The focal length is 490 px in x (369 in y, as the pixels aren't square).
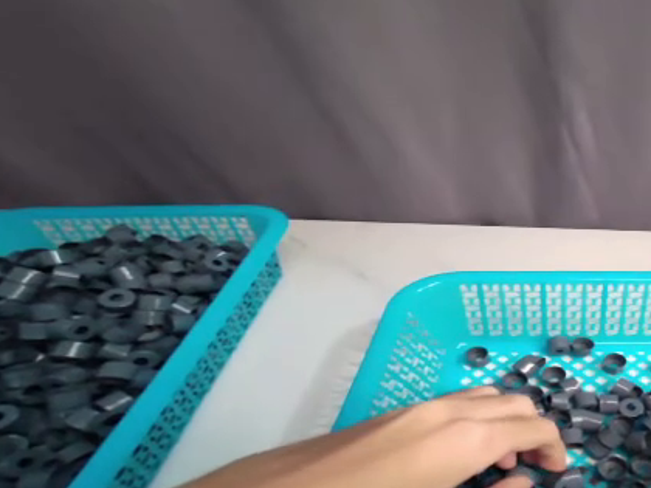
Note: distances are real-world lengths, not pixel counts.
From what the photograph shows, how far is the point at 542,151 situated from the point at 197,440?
0.311 meters

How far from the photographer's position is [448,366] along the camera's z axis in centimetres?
30.1

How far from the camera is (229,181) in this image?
0.503 metres

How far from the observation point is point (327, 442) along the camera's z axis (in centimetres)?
18.1

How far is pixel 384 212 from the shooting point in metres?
0.468

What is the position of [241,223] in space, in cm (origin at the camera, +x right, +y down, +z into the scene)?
(-5.2, -1.7, 42.7)

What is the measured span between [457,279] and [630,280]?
103mm

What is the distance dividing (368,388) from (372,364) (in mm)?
17

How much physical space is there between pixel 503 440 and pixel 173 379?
16.9 cm

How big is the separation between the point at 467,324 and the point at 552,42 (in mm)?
230

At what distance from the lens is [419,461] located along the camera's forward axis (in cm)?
16.2

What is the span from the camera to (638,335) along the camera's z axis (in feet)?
0.869

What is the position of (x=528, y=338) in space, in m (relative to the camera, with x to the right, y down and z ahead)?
(0.115, 0.078, 0.296)

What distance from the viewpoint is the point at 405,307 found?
284mm

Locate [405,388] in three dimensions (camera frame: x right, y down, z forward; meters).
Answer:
(0.033, 0.097, 0.259)

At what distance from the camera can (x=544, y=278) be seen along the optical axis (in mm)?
273

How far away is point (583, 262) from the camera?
377 millimetres
